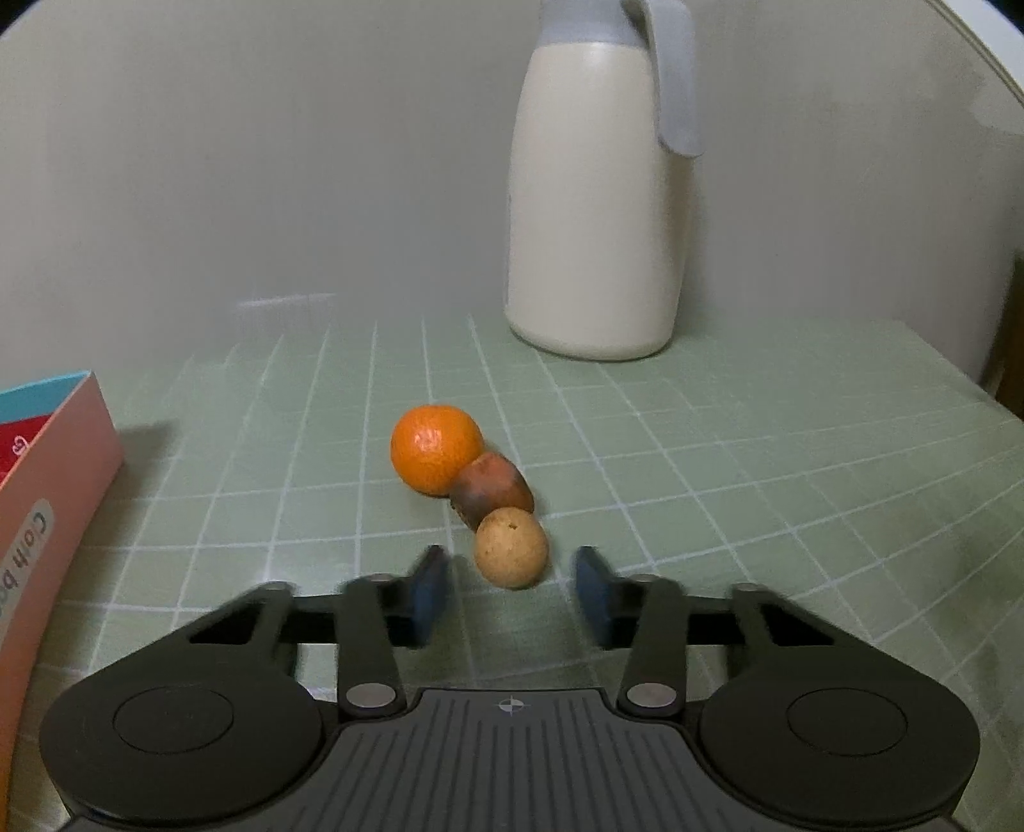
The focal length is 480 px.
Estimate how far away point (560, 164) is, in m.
0.243
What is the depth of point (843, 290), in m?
0.457
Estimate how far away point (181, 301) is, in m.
0.343
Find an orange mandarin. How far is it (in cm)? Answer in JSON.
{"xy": [436, 458], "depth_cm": 18.2}
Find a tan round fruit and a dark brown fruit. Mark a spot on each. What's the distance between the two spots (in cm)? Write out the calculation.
Tan round fruit: pixel (511, 548), depth ~ 15.0 cm
Dark brown fruit: pixel (493, 490), depth ~ 16.5 cm
Offset across the image ~ 1.8 cm
Depth offset = 16.5 - 15.0 = 1.5 cm
Distance = sqrt(offset across the image**2 + depth offset**2) = sqrt(1.8**2 + 1.5**2) = 2.3 cm
